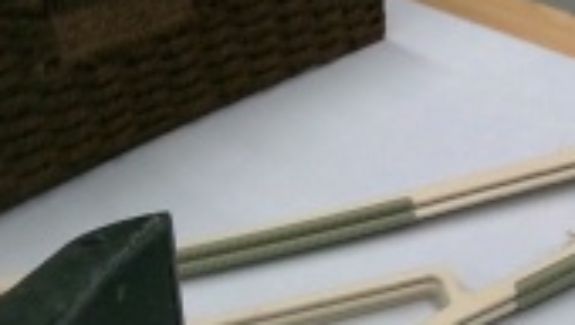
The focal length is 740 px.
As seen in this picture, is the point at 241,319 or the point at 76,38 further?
the point at 76,38

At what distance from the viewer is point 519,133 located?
42.2 centimetres

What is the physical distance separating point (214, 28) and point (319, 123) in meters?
0.084

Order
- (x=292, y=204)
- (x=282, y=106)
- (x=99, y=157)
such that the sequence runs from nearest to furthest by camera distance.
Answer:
(x=292, y=204)
(x=99, y=157)
(x=282, y=106)

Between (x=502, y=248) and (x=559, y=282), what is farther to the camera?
(x=502, y=248)

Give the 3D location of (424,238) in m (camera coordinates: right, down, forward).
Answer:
(0.069, 0.038, 0.361)

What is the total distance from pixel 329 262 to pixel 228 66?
6.79 inches

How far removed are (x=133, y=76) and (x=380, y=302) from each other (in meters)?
0.207

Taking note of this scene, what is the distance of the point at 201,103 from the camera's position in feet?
1.580

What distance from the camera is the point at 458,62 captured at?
1.649ft

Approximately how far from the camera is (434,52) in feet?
1.707

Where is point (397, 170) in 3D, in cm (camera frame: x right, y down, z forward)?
(6.2, 0.5, 41.0)

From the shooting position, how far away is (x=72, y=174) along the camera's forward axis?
1.476 feet

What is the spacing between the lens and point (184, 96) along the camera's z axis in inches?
18.59

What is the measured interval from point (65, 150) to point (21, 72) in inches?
2.01

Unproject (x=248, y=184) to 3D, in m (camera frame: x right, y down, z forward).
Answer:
(-0.020, 0.013, 0.423)

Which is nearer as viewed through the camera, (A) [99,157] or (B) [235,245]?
(B) [235,245]

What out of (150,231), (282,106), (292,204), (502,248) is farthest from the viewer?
(282,106)

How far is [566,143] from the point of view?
0.406m

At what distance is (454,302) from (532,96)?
0.193 metres

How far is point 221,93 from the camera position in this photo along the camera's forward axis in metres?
0.487

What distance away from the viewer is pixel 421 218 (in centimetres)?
36.8

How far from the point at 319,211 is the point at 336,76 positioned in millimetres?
150
